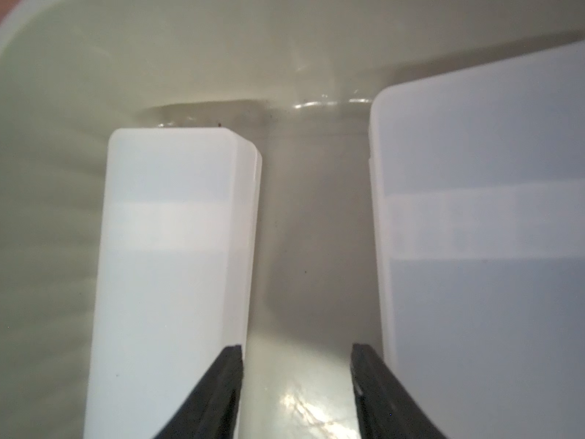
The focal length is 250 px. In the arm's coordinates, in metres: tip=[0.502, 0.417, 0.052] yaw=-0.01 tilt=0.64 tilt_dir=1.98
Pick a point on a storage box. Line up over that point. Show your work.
Storage box: pixel (20, 171)
Going straight down, the gripper lands at: (297, 342)
Error right in the image ≈ -0.111 m
Error up in the image ≈ 0.070 m
Image right, in the arm's axes = (cos(yaw), sin(yaw)) = (cos(-0.01), sin(-0.01)) = (1.000, -0.010)
Image up, in the arm's axes = (-sin(yaw), cos(yaw)) = (0.010, 1.000)
Move = error right × image right + error up × image up = -0.111 × (1.000, -0.010) + 0.070 × (0.010, 1.000) = (-0.110, 0.071) m
New position = tip + move = (0.502, 0.417) + (-0.110, 0.071) = (0.392, 0.488) m
Length of the move = √((-0.110)² + 0.071²) = 0.131 m
Lined up to begin with (within 0.02 m)? 0.131 ≥ 0.02, so no
